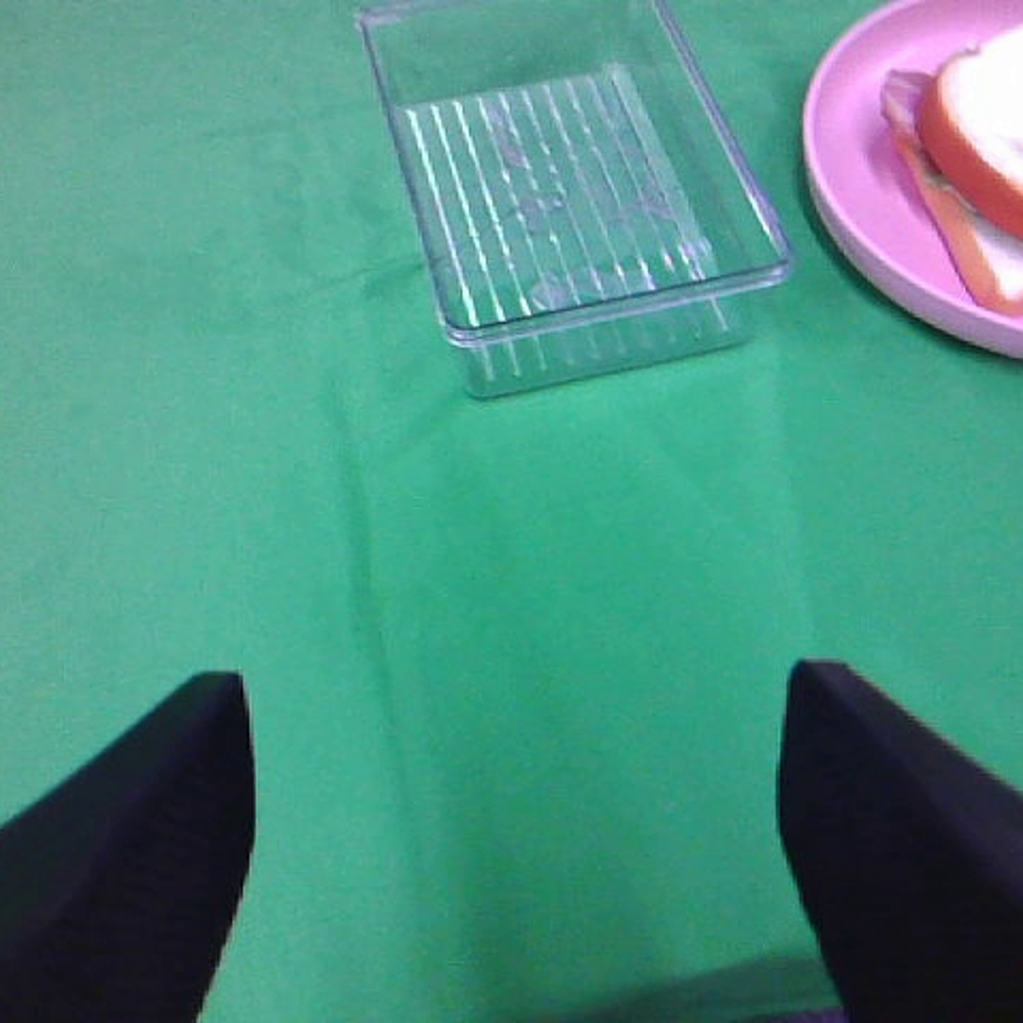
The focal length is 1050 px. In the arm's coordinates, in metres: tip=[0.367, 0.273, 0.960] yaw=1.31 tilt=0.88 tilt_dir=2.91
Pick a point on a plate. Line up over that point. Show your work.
Plate: at (836, 150)
Going straight down, the gripper lands at: (511, 938)
Gap right in the picture ≈ 0.141 m
Gap up in the picture ≈ 0.320 m
Picture right, in the arm's axes = (cos(yaw), sin(yaw)) = (cos(1.31), sin(1.31)) = (0.258, 0.966)
Picture up, in the arm's axes = (-sin(yaw), cos(yaw)) = (-0.966, 0.258)
Move = gap right · picture right + gap up · picture up = 0.141 · (0.258, 0.966) + 0.320 · (-0.966, 0.258) = (-0.273, 0.219) m
New position = tip + move = (0.367, 0.273) + (-0.273, 0.219) = (0.094, 0.492) m
Distance to move = √((-0.273)² + 0.219²) = 0.350 m
Lined up before moving (within 0.02 m)? 0.350 ≥ 0.02, so no
